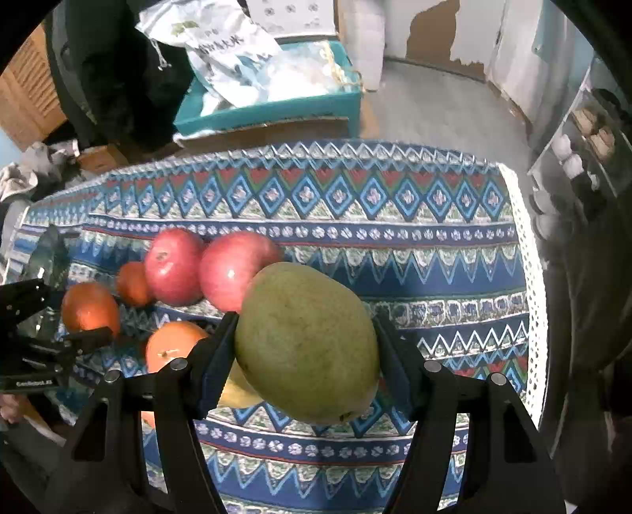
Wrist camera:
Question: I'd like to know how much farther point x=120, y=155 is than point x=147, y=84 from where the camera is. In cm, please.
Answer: 25.2 centimeters

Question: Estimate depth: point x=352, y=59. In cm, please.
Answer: 73.7 centimeters

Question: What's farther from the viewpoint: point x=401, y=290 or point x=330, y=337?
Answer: Point x=401, y=290

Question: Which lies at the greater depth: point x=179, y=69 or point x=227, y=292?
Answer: Point x=179, y=69

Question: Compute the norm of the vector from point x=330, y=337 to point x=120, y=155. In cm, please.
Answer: 100.7 centimeters

